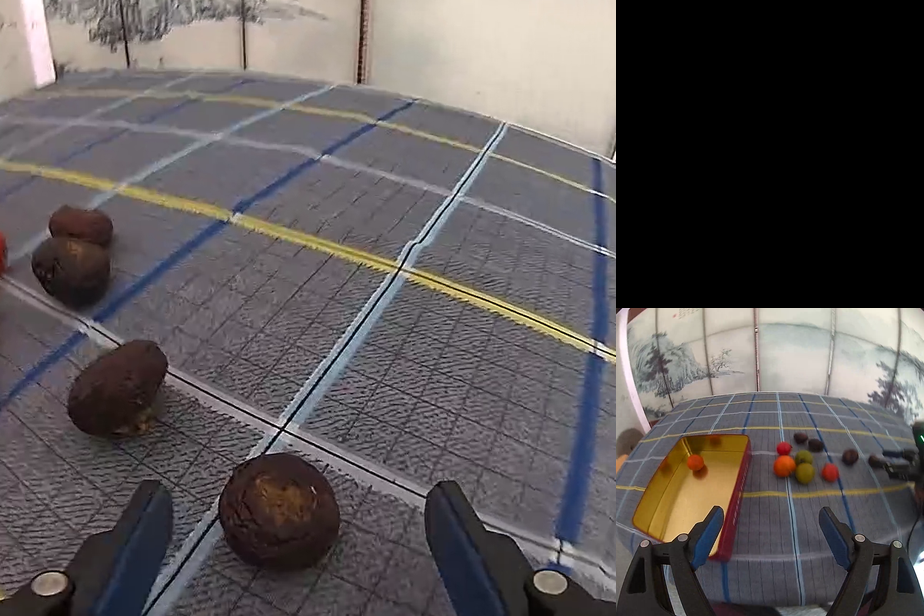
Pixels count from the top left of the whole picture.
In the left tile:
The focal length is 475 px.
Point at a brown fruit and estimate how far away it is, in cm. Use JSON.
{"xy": [278, 509], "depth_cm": 12.3}
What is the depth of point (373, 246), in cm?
24.5
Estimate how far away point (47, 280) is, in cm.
19.5
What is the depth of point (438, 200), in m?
0.287
